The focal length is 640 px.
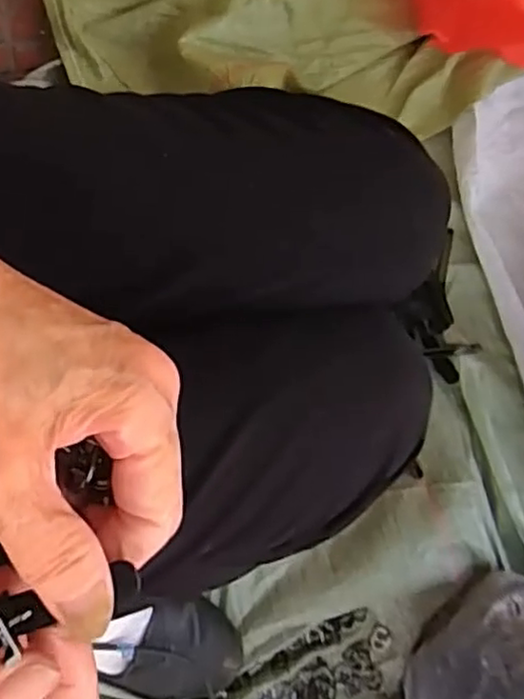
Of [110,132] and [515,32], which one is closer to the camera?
[110,132]

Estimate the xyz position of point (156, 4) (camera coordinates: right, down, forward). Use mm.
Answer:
(-123, -408, 682)

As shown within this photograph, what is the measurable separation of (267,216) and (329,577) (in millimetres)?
473

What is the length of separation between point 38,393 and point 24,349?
0.01 meters

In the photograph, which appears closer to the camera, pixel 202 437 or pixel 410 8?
pixel 202 437

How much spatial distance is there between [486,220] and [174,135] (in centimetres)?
54.7

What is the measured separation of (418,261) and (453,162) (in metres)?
0.51

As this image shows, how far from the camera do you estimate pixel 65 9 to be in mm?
659

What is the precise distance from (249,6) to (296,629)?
0.66 meters

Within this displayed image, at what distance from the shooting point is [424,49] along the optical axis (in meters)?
0.73

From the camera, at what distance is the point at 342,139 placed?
31.3 cm

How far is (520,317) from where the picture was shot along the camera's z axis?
29.07 inches

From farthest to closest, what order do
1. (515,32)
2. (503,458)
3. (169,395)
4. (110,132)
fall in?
(503,458) → (515,32) → (110,132) → (169,395)

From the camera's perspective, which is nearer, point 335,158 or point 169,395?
point 169,395

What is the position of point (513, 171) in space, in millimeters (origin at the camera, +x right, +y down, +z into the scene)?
(295, -216, 772)

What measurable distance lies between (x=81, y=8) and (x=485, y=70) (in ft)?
1.56

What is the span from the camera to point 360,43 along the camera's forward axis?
730mm

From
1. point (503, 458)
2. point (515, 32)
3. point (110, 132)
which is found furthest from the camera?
point (503, 458)

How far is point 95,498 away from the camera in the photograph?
0.22m

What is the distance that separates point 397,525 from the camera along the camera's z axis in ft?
2.27

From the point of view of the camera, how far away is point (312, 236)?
307 millimetres

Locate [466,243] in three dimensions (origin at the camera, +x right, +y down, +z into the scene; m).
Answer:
(0.232, -0.129, 0.759)

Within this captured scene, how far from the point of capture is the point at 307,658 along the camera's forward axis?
693 millimetres
